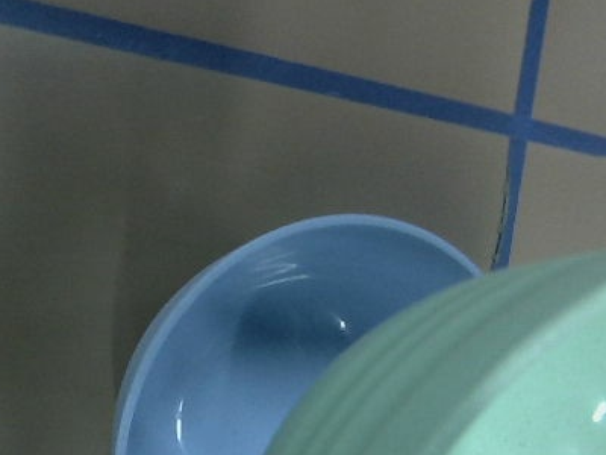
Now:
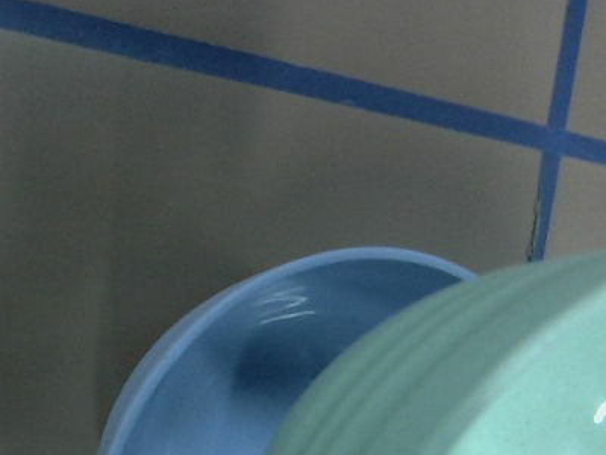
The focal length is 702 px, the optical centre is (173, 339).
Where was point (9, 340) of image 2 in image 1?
[38, 306]
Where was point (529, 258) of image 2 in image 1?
[500, 234]
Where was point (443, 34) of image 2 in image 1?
[418, 33]
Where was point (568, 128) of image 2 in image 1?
[534, 116]
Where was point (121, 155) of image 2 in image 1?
[135, 142]
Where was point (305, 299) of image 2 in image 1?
[295, 265]
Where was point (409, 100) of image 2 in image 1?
[389, 92]
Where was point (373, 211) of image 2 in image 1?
[358, 191]
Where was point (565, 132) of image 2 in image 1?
[531, 120]
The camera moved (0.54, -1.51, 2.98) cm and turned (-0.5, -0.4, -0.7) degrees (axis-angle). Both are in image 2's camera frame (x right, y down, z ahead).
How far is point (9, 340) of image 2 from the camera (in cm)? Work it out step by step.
Same point in image 1: (38, 306)
Lens distortion: small
With the camera's turn undone = (38, 306) rotated by (0.5, 0.4, 0.7) degrees = (43, 298)
Shift in y = 298 - 340 = -42 px
Pixels from centre = 298 - 339 = -41 px
Depth = (focal length * move down - pixels from centre * move ahead) / shift = (702 * (-1.51) - (-41) * 2.98) / (-42) = (-1060.02 - (-122.18)) / (-42) = -937.84 / (-42) = 22.3 cm
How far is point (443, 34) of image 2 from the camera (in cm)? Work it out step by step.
Same point in image 1: (418, 33)
Lens distortion: small
With the camera's turn undone = (418, 33) rotated by (0.5, 0.4, 0.7) degrees = (428, 28)
Shift in x = 428 - 443 = -15 px
Pixels from centre = 428 - 173 = 255 px
Depth = (focal length * move right - pixels from centre * move ahead) / shift = (702 * 0.54 - 255 * 2.98) / (-15) = (379.08 - 759.9) / (-15) = -380.82 / (-15) = 25.4 cm
